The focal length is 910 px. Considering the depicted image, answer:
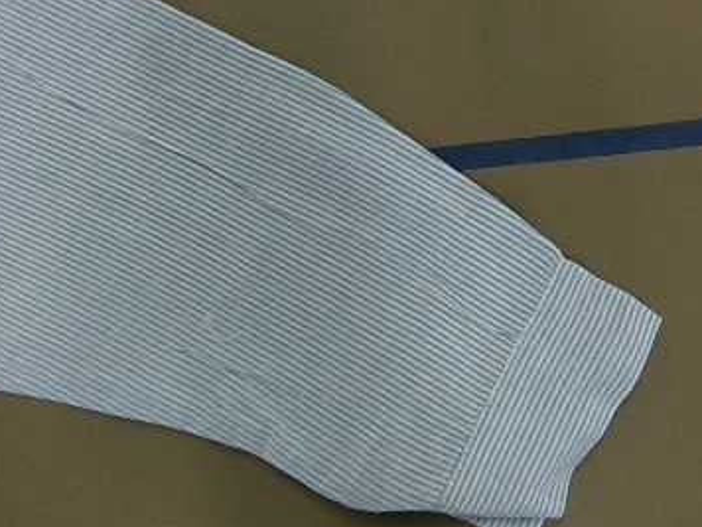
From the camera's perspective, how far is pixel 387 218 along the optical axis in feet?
1.148

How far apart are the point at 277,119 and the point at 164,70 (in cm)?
4.9

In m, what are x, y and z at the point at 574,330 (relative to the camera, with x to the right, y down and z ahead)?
(0.084, 0.025, 0.345)

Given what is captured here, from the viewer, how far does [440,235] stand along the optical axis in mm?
347

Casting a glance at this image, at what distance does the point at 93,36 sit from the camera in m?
0.358

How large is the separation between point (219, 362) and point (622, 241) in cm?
16.2

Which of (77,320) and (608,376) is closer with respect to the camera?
(608,376)

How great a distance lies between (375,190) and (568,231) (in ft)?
0.247

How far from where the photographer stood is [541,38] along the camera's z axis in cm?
34.3

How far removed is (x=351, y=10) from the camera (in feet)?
1.145

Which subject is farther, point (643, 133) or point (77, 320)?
point (77, 320)

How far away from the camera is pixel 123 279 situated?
36.3cm

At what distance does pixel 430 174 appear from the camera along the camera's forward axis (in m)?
0.346

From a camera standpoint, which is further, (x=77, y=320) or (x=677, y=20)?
(x=77, y=320)

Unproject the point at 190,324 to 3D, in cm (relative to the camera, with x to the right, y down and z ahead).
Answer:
(-6.3, 2.4, 36.1)

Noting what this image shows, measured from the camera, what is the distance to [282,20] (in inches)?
13.85

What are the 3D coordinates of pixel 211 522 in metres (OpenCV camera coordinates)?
(-0.055, 0.102, 0.366)

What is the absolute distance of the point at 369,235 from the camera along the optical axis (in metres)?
0.352

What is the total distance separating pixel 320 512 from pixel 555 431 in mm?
97

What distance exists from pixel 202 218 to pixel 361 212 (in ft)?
0.207

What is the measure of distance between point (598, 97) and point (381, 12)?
0.089m
